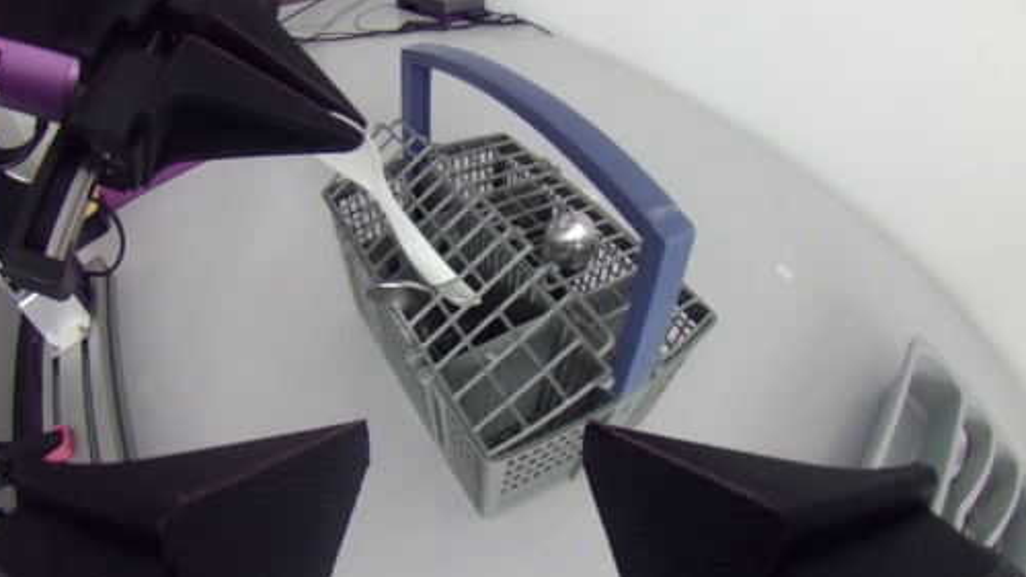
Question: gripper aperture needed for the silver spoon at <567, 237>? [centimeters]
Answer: roughly 3 centimeters

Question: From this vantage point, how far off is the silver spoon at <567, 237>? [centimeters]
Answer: I'd say 24 centimeters.

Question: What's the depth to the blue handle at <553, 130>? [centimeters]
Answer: Roughly 17 centimeters from the viewpoint.

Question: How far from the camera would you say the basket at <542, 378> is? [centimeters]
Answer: 21 centimeters.

